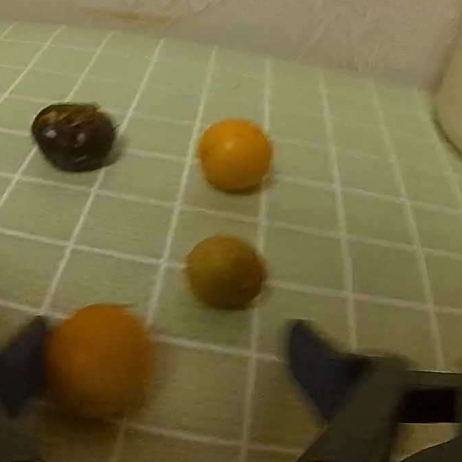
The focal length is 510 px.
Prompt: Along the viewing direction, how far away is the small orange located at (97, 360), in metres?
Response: Approx. 0.124 metres.

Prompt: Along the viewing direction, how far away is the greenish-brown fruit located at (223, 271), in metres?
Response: Approx. 0.173 metres.

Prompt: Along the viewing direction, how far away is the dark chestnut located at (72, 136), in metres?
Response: Approx. 0.227 metres.

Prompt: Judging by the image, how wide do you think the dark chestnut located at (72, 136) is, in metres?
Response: Approx. 0.040 metres.

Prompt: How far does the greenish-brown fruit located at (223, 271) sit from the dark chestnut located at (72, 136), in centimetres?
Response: Approx. 9.9 centimetres.

